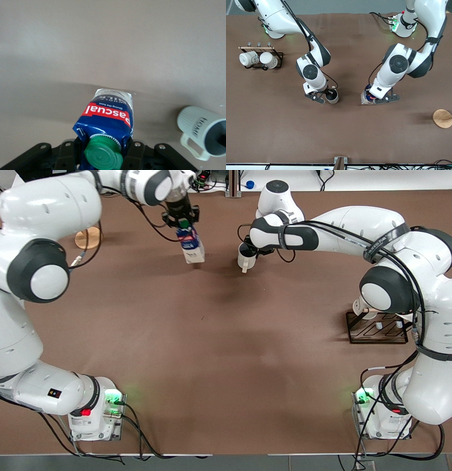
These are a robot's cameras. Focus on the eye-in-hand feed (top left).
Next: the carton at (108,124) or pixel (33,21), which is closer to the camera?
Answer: The nearer one is the carton at (108,124).
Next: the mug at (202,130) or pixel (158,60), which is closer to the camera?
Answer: The nearer one is the mug at (202,130).
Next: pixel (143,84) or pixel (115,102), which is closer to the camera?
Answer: The nearer one is pixel (115,102).
